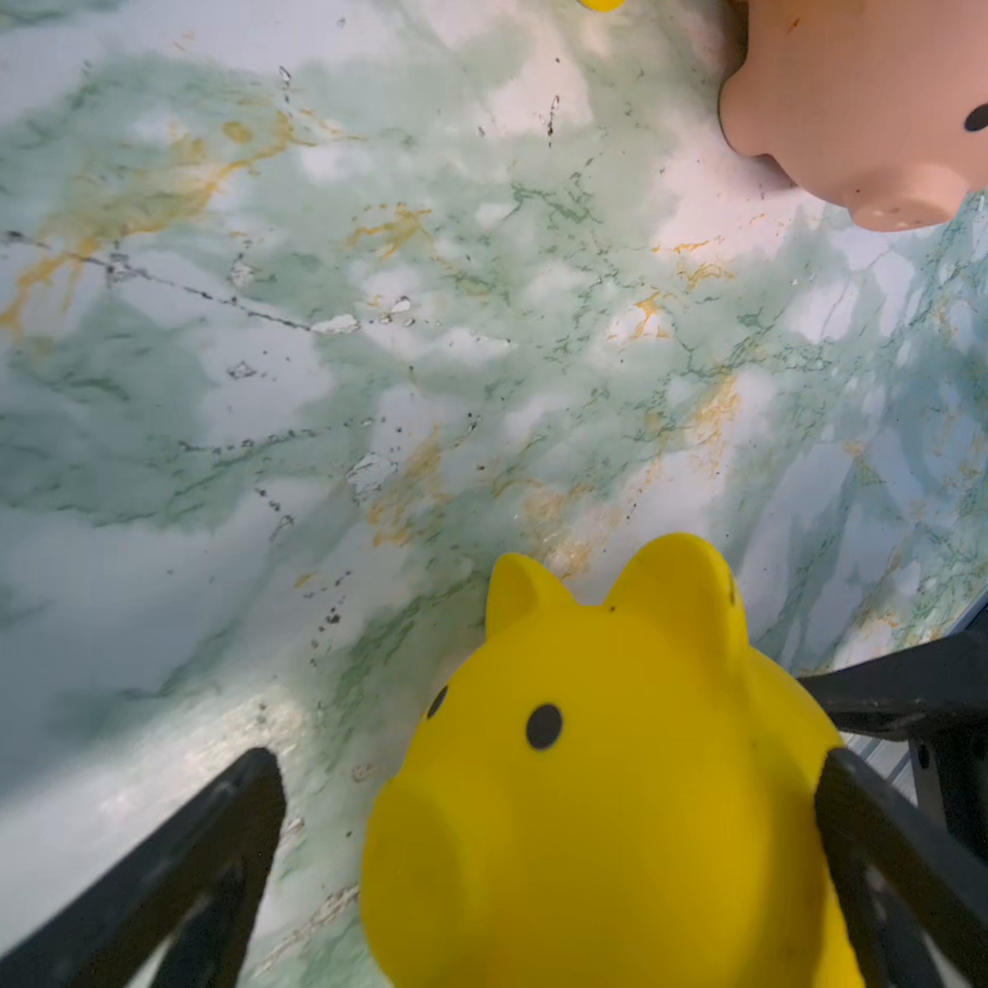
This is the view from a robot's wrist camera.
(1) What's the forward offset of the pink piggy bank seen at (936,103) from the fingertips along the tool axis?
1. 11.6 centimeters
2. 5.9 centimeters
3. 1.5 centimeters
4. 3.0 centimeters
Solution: 1
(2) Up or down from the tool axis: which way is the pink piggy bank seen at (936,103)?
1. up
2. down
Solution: 1
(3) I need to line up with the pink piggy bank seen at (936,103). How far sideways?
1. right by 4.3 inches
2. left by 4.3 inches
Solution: 1
